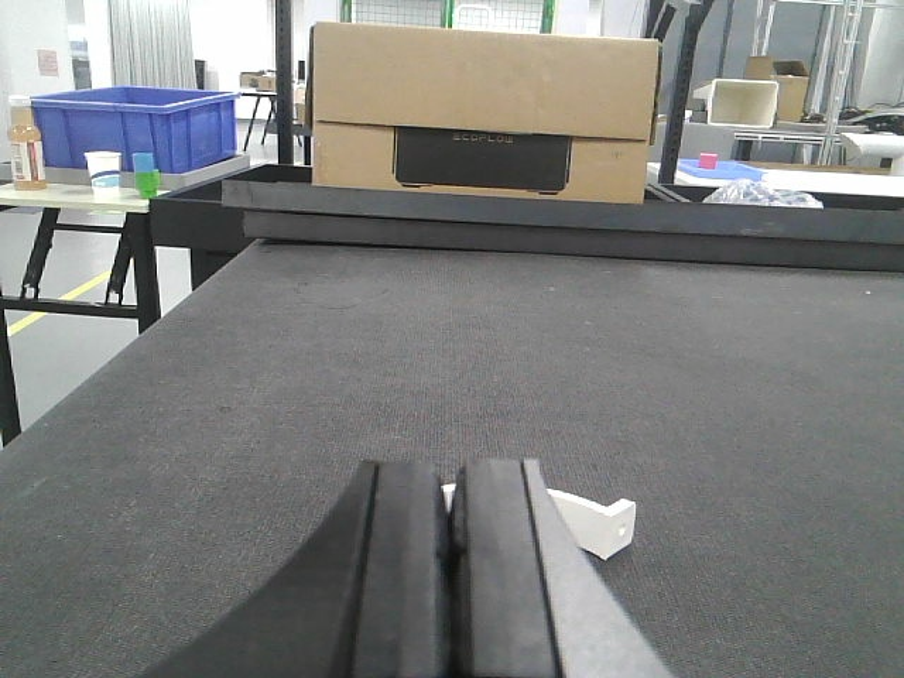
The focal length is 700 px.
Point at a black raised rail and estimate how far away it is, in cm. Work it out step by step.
Pixel: (565, 228)
Endpoints: (562, 255), (564, 202)
Span in pixels = sqrt((564 - 562)**2 + (255 - 202)**2) = 53 px
True span ~ 7.3 cm
Distance from the camera = focal length * true span / span in pixels = 700 * 7.3 / 53 = 96.4 cm
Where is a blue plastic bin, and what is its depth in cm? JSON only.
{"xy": [133, 126], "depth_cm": 141.1}
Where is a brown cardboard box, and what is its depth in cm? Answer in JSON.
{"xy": [482, 115], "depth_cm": 92.6}
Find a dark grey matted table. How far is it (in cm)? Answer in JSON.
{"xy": [636, 367], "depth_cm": 60.1}
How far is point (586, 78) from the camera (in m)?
0.914
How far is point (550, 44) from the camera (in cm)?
92.1
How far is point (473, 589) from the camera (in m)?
0.080
